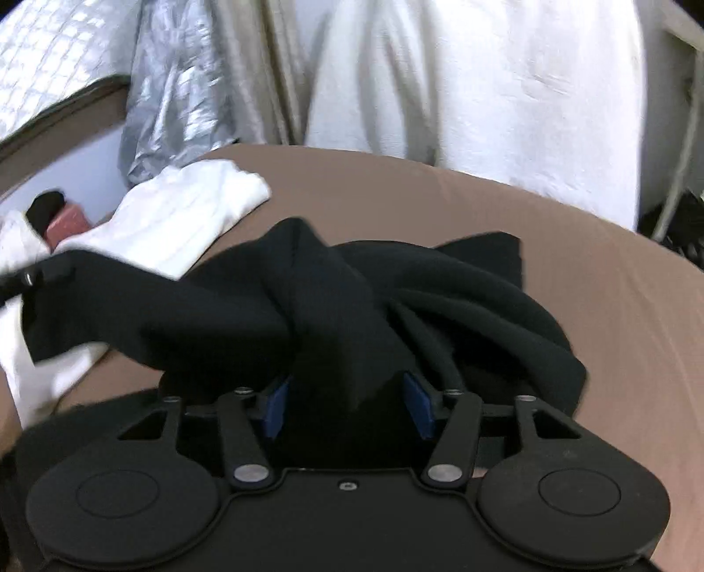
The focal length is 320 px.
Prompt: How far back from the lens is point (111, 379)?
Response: 238mm

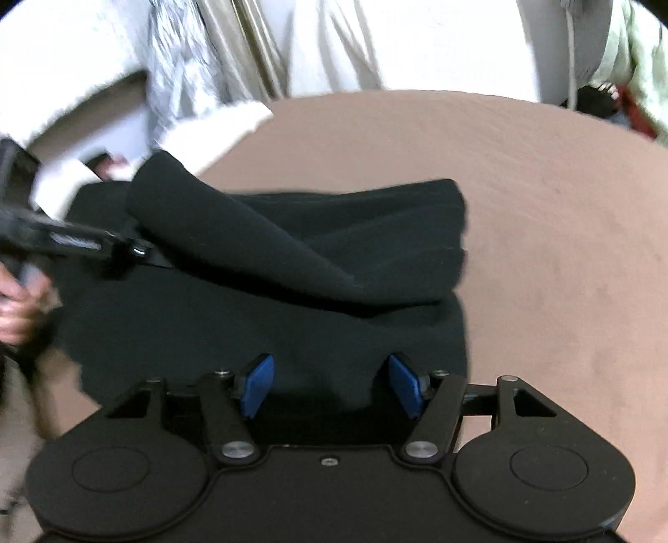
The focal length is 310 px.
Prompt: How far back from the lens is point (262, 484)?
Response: 48mm

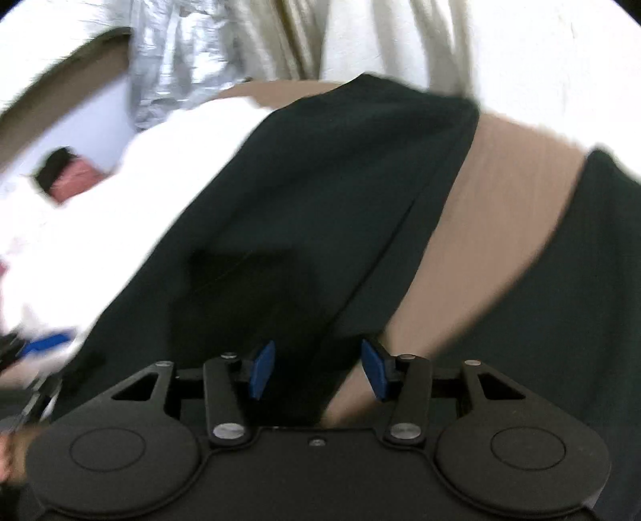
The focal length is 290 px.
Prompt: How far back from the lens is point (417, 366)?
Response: 88mm

